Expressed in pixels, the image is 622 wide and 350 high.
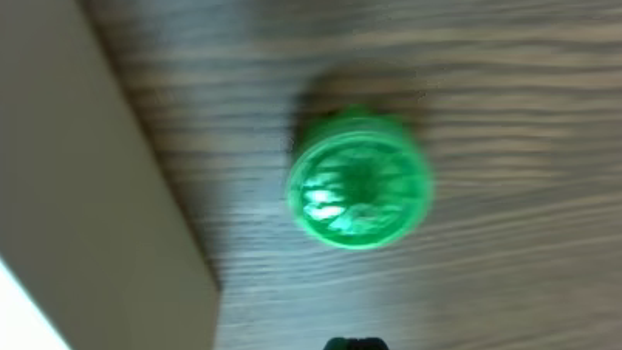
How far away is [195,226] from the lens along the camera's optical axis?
0.696 ft

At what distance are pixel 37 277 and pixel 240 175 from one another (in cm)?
8.8

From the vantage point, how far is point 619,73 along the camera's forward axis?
0.599 feet

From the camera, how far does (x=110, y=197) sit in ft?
0.54

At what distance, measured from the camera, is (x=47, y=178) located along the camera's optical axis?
0.14 m

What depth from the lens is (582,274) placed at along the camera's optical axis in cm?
23.3

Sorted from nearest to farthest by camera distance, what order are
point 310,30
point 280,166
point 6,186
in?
point 6,186, point 310,30, point 280,166

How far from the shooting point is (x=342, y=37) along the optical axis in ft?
0.57

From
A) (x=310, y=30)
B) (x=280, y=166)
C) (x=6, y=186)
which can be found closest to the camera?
(x=6, y=186)

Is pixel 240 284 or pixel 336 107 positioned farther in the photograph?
pixel 240 284

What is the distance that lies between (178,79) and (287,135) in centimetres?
4.3

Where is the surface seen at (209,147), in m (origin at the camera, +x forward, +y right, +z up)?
(0.194, -0.038, 0.010)

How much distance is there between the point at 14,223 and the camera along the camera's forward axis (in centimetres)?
12.4

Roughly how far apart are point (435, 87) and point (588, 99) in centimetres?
6.2

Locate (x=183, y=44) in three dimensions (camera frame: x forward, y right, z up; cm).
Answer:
(17.4, -4.3, 4.4)

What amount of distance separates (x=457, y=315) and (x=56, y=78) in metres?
0.20

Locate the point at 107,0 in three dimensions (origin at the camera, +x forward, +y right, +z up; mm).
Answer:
(167, -65, 56)

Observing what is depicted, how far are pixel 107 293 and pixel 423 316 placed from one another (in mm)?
151

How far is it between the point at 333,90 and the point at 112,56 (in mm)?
77

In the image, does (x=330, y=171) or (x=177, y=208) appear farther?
(x=177, y=208)

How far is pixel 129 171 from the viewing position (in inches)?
6.99

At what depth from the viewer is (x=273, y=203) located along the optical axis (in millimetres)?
207

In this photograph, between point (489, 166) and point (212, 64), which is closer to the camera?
point (212, 64)
